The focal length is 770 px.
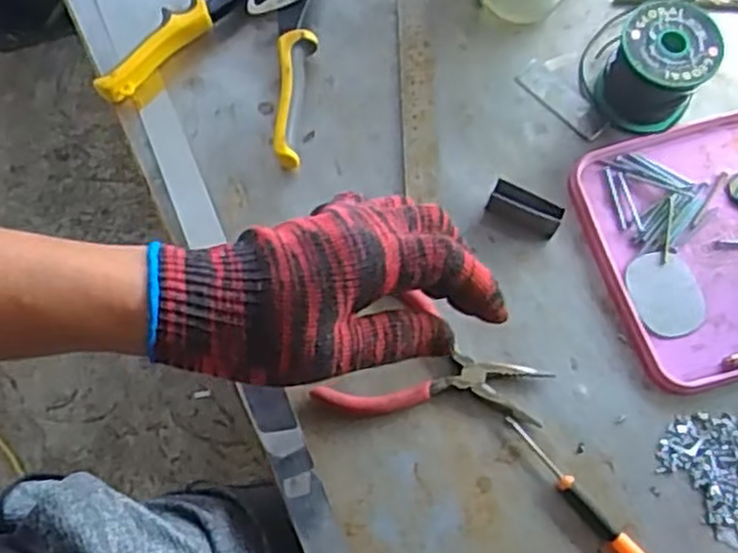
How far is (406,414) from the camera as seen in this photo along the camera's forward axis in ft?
1.666

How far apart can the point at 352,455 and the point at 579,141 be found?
28.9cm

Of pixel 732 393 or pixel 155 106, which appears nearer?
pixel 732 393

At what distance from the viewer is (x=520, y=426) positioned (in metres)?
0.504

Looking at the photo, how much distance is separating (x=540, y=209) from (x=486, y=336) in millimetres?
97

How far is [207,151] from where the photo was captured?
22.86 inches

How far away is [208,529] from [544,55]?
43.1 cm

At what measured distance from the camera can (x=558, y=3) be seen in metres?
0.615

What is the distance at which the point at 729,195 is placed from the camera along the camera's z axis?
0.564 meters

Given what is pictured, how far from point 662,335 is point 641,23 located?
0.719ft

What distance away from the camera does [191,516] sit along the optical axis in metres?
0.505

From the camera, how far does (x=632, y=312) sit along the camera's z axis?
0.531 m

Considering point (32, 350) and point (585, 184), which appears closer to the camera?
point (32, 350)

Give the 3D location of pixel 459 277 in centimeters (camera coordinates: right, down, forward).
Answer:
(4.3, 0.1, 36.4)

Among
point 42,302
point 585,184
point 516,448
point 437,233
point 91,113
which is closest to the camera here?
point 42,302

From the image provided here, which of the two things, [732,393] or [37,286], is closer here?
[37,286]

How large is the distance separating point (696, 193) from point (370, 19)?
284 mm

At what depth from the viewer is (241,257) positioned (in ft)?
1.157

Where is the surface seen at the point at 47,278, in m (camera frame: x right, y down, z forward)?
(-0.136, 0.001, 0.328)

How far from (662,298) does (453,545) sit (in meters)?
0.223

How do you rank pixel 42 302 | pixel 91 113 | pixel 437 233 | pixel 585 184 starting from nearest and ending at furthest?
pixel 42 302 → pixel 437 233 → pixel 585 184 → pixel 91 113

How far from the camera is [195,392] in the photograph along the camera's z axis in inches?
49.75

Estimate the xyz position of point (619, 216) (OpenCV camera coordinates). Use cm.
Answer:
(18.2, -4.4, 55.8)
